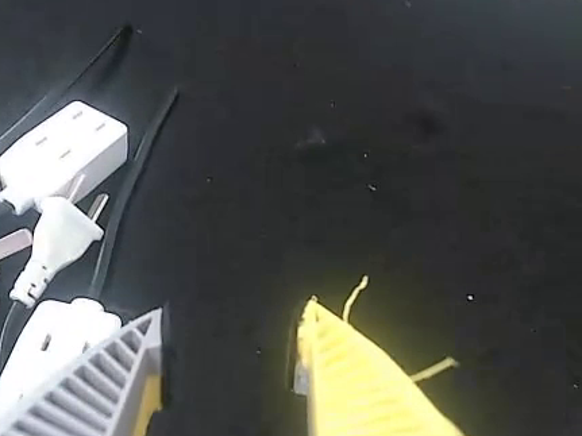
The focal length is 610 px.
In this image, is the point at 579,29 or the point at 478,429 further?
the point at 579,29

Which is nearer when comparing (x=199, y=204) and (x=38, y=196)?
(x=38, y=196)

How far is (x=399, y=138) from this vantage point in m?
0.304

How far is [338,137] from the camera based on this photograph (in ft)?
0.973

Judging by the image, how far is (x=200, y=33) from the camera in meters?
0.331

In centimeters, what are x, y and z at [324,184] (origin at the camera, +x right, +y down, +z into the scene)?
(1.5, -1.5, 27.5)

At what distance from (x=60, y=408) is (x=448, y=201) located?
22.1 centimetres

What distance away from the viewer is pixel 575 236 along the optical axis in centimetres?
28.3

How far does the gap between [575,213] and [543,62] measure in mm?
117

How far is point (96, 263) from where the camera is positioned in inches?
8.78

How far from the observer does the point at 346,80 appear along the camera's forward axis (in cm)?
32.7

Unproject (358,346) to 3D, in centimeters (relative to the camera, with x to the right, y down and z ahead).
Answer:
(1.2, 2.2, 10.9)

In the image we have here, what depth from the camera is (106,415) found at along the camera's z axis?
0.300ft

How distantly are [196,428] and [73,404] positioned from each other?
0.111 metres

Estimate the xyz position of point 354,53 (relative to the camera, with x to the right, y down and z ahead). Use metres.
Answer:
(0.035, -0.091, 0.344)

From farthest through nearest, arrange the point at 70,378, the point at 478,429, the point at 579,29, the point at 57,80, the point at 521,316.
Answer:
1. the point at 579,29
2. the point at 57,80
3. the point at 521,316
4. the point at 478,429
5. the point at 70,378

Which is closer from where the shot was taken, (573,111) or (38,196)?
(38,196)

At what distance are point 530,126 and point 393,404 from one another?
0.267 meters

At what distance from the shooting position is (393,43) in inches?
14.02

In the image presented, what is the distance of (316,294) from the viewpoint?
0.236 metres

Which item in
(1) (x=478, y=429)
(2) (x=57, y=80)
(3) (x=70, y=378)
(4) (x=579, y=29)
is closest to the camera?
(3) (x=70, y=378)

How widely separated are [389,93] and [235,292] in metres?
0.151

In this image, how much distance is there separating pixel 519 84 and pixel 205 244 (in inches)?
8.20
